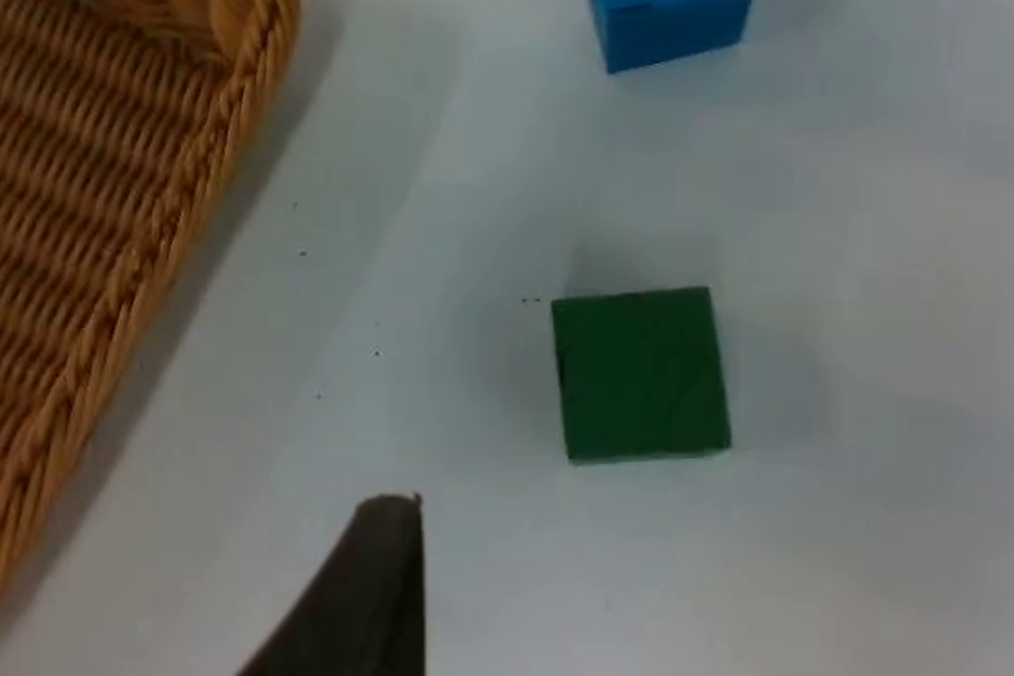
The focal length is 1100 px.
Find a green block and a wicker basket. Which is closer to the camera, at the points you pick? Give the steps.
Green block: pixel (639, 359), depth ≈ 33.1 cm
Wicker basket: pixel (95, 31), depth ≈ 42.3 cm
Depths: 33.1 < 42.3
Closer to the camera: green block
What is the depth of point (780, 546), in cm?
36.2
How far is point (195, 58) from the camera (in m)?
0.417
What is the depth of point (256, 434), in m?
0.391
